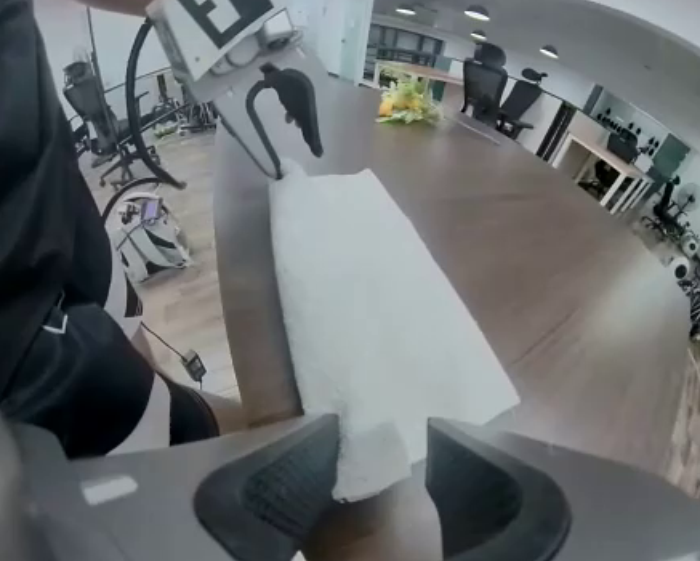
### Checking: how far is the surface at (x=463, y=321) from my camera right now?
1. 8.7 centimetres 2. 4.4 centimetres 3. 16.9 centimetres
3

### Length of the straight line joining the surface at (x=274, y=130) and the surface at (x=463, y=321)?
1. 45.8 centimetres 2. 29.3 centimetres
1

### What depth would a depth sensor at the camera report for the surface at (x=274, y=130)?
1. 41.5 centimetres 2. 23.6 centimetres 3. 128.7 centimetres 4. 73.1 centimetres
1

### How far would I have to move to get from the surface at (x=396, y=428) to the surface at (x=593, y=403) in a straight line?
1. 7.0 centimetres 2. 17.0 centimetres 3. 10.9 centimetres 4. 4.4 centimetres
2

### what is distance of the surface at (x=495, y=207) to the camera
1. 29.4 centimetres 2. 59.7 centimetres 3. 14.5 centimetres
1

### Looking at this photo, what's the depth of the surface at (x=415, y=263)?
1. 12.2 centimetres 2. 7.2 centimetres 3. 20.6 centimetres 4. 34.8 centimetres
3

